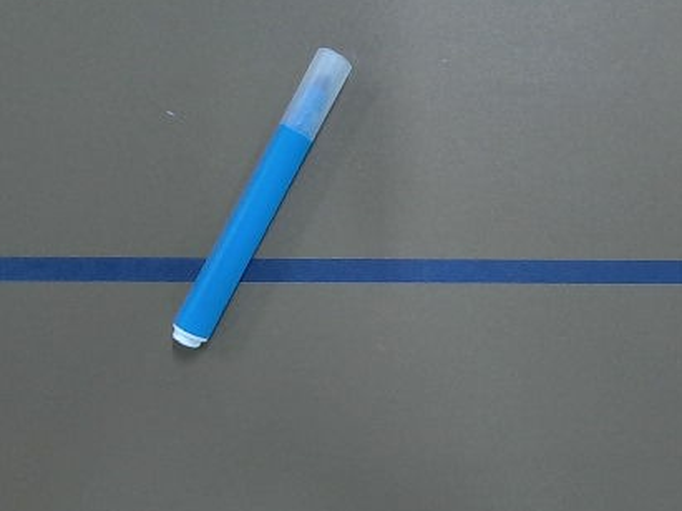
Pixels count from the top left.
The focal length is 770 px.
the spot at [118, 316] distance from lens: 32.7 cm
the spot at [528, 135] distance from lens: 32.3 cm
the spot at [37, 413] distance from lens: 32.8 cm
